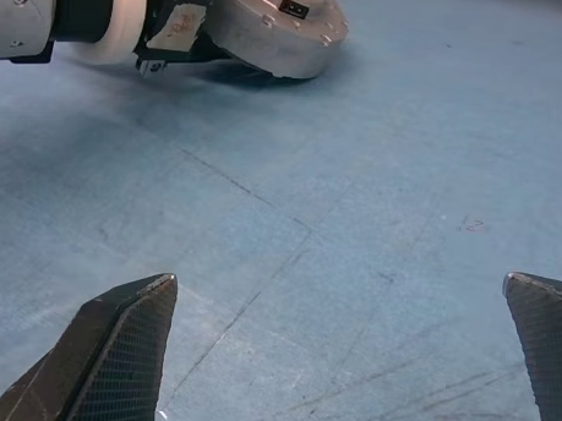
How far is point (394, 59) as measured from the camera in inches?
12.91

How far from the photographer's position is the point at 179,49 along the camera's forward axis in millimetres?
251

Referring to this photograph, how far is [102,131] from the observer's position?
263 millimetres

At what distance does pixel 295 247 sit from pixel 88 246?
0.09 metres

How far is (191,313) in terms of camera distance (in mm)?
172

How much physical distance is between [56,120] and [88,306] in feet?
0.72

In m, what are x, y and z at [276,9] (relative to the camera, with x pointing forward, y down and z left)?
(0.256, -0.105, 0.002)

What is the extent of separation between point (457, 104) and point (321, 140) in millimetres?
91

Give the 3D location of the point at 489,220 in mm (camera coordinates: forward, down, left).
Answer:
(216, 5, -94)

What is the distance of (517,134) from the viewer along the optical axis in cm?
26.7

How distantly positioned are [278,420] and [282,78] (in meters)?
0.22

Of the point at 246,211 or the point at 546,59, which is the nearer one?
the point at 246,211

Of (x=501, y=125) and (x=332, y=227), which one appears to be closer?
(x=332, y=227)

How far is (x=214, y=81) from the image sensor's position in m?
0.30

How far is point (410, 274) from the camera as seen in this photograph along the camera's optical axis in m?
0.19

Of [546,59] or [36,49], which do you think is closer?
[36,49]

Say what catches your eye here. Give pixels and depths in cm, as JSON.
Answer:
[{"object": "housing", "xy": [272, 20], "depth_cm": 25.3}]

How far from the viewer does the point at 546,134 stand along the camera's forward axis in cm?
26.8
